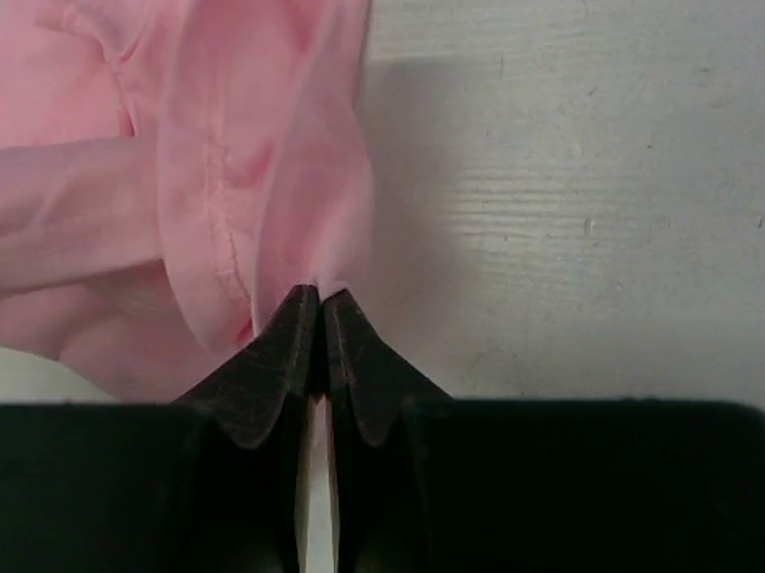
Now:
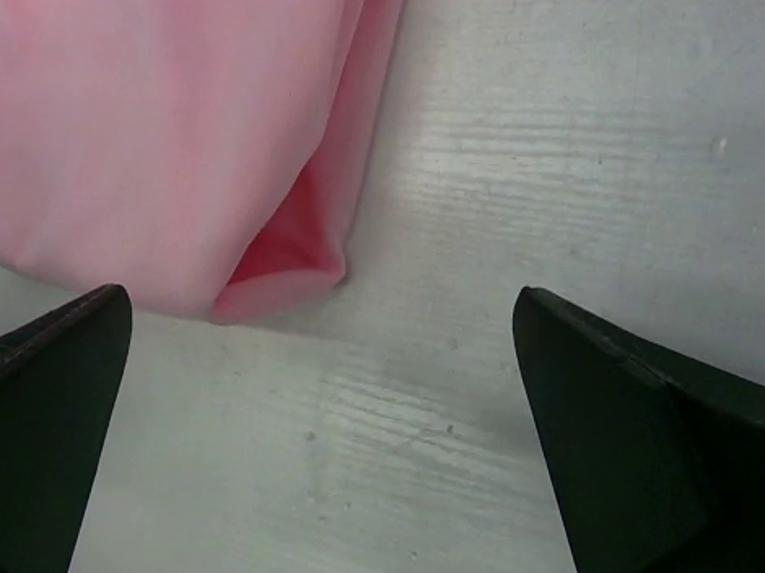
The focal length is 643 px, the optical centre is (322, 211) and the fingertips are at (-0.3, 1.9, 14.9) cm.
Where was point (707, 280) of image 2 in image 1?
[587, 327]
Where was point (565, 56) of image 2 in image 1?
[475, 155]
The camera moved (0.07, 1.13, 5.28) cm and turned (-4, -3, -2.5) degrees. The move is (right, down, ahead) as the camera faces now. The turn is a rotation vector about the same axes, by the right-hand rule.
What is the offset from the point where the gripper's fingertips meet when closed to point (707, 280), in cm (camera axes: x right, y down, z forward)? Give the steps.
In image 1: (587, 327)
Lens distortion: small
Corrected for the turn = (587, 327) rotated by (4, 3, 2.5) degrees = (620, 296)
Disparity in x = 620 − 707 = -87 px
Pixels from centre = 620 − 322 = 298 px
Depth = (focal length × move right − pixels from centre × move ahead) ÷ disparity = (643 × 0.07 − 298 × 5.28) ÷ (-87) = (45.01 − 1573.44) ÷ (-87) = -1528.43 ÷ (-87) = 17.6 cm
Right of the camera = (x − centre x) × depth ÷ focal length = (707 − 322) × 17.6 ÷ 643 = 10.5 cm
Down from the camera = (y − centre y) × depth ÷ focal length = (280 − 211) × 17.6 ÷ 643 = 1.9 cm
Offset = (right, down, depth) − fingertips = (10.5, 1.9, 17.6) − (-0.3, 1.9, 14.9) = (10.8, 0.0, 2.7) cm
Is that point where the fingertips would close? no
